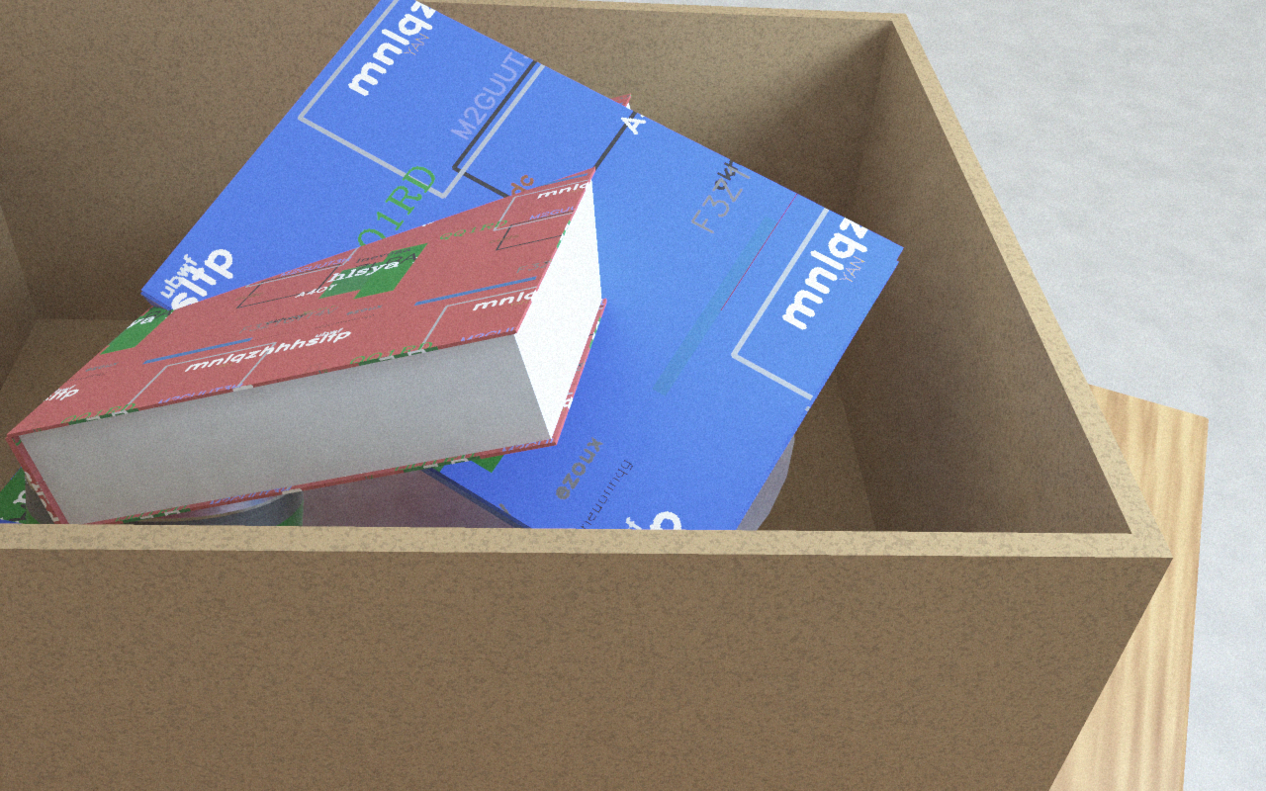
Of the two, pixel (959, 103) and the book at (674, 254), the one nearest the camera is the book at (674, 254).
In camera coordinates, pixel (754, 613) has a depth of 11.6in.
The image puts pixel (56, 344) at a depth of 22.7in.
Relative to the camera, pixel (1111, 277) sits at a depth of 72.3in.
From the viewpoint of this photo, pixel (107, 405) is 12.9in away.
